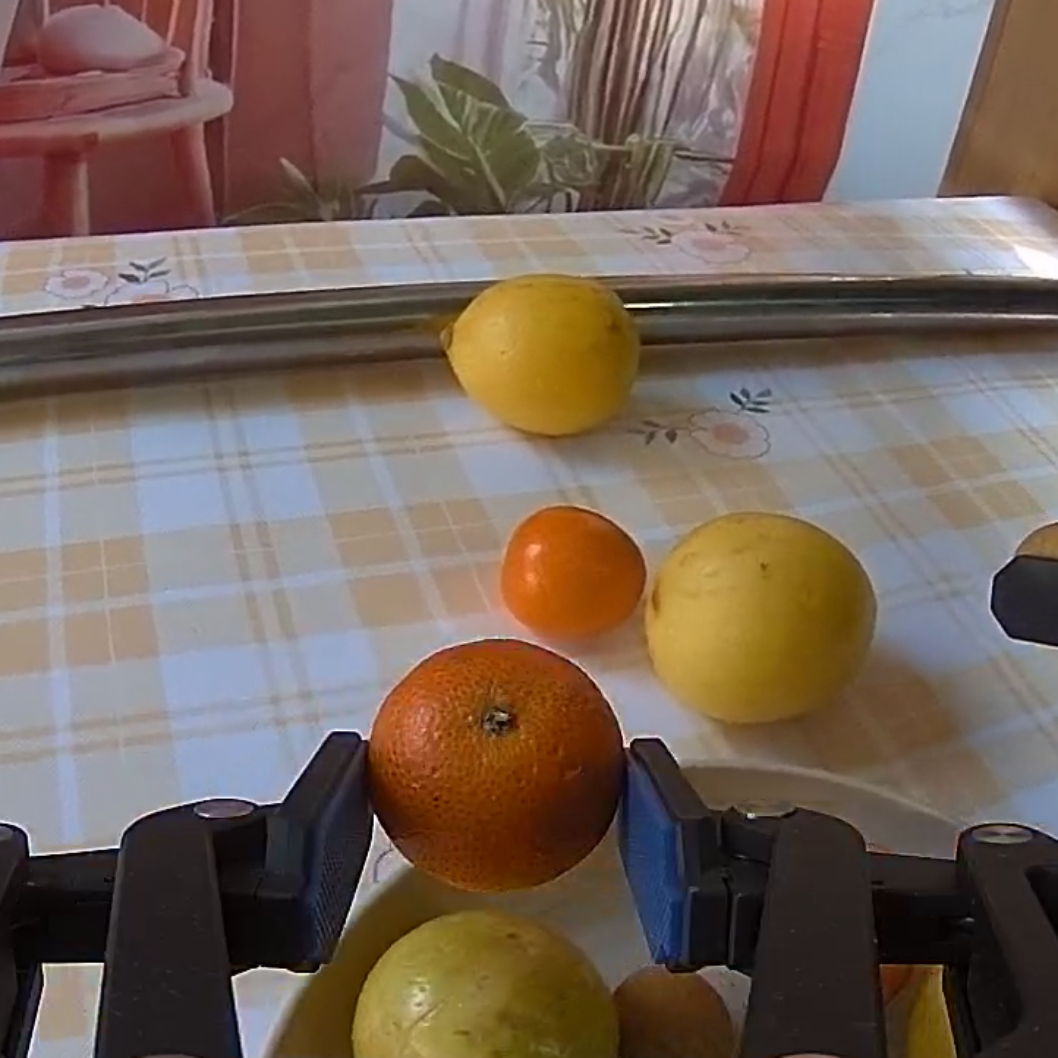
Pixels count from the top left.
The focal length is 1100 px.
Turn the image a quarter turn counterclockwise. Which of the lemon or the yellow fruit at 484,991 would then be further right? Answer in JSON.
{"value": "the yellow fruit"}
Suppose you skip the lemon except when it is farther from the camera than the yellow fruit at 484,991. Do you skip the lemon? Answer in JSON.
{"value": "no"}
